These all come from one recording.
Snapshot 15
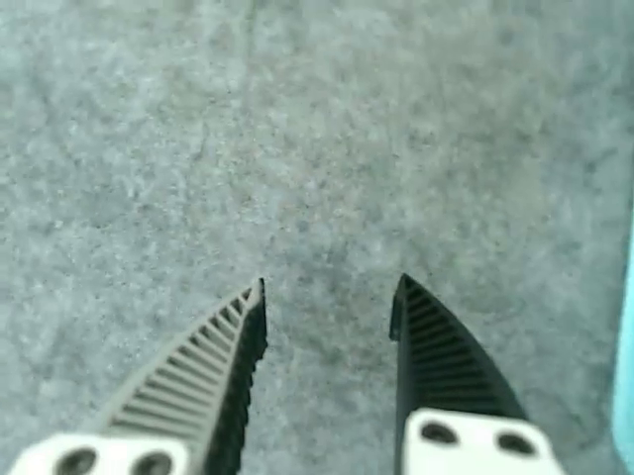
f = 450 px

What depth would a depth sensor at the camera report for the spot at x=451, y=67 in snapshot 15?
150 mm.

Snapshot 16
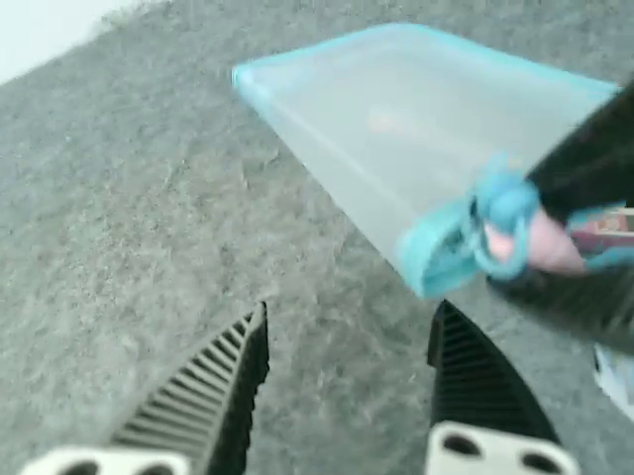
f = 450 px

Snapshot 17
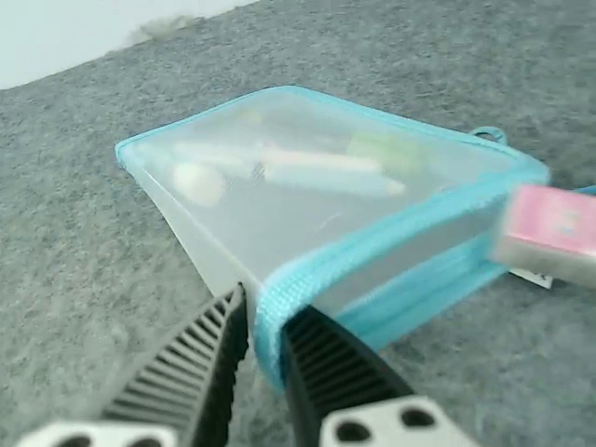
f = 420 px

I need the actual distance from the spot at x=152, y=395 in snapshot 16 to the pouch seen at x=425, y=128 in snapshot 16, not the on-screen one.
202 mm.

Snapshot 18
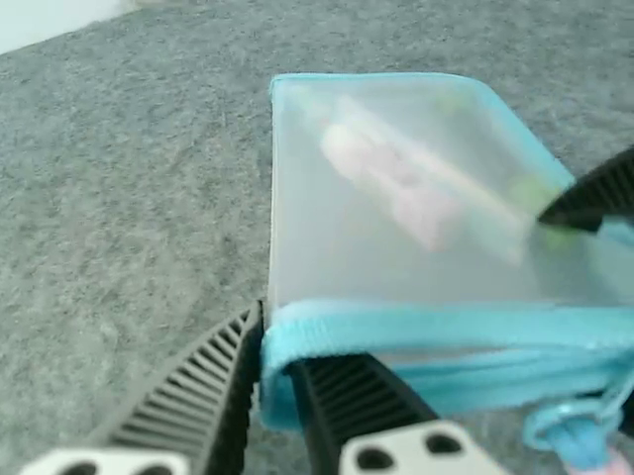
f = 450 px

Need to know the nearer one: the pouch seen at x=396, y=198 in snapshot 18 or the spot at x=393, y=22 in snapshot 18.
The pouch seen at x=396, y=198 in snapshot 18.

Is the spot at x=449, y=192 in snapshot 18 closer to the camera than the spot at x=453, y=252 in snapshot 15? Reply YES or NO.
NO.

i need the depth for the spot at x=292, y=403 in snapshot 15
142 mm.

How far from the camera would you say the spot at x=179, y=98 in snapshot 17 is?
309 mm.

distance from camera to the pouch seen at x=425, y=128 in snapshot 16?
244 mm.

